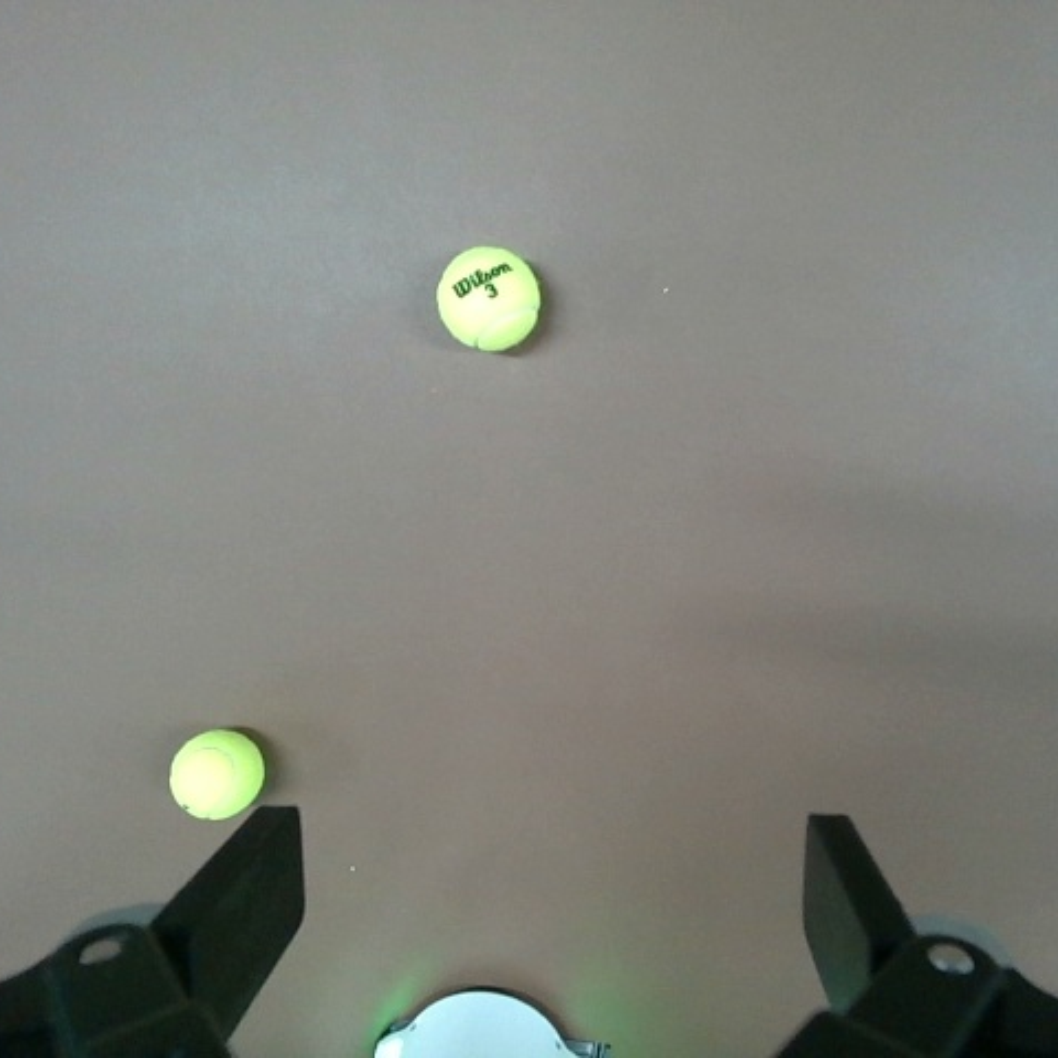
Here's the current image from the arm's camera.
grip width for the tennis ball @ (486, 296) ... 2.6 inches
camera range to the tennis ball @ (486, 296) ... 21.8 inches
